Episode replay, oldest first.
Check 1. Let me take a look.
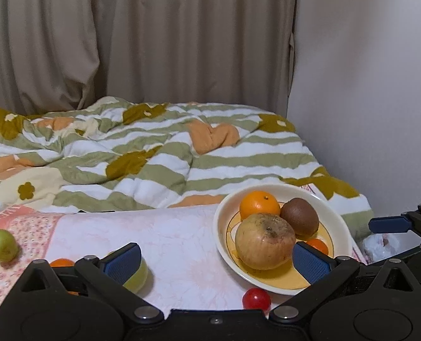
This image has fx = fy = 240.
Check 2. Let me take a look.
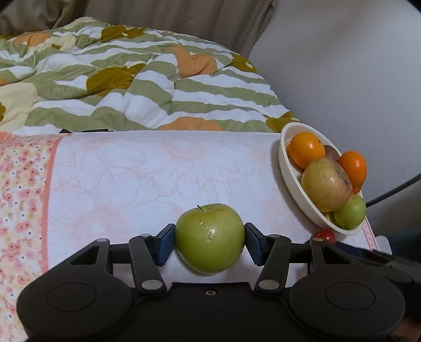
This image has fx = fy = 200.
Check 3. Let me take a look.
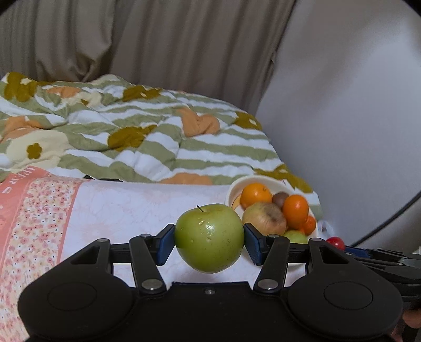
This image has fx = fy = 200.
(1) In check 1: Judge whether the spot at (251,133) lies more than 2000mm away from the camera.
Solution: no
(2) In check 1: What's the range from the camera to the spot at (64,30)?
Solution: The depth is 907mm.
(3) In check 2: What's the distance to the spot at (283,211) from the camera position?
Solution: 230mm from the camera.
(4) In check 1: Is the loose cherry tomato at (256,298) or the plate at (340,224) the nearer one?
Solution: Should be the loose cherry tomato.
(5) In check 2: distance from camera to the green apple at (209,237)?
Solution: Its depth is about 122mm.
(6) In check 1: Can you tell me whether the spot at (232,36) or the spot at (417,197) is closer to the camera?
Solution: Should be the spot at (417,197).
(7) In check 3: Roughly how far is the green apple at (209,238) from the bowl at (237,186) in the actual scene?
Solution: 258mm
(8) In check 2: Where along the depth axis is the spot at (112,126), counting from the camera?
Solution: The camera is 381mm from the spot at (112,126).
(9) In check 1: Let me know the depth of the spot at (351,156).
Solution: It's about 850mm away.
